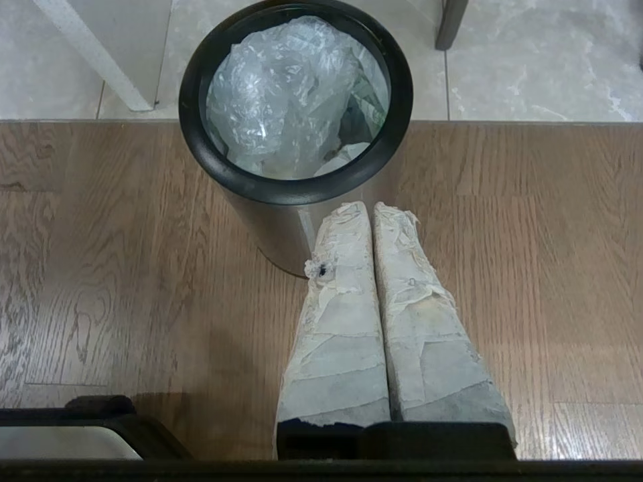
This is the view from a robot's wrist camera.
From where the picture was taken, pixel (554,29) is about 30.3 inches away.
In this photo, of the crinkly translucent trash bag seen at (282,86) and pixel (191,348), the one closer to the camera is the crinkly translucent trash bag seen at (282,86).
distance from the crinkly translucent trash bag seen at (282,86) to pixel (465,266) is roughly 16.5 inches
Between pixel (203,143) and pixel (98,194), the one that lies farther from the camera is pixel (98,194).
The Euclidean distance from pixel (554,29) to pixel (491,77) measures 6.3 inches.
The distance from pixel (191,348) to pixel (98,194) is 12.2 inches.
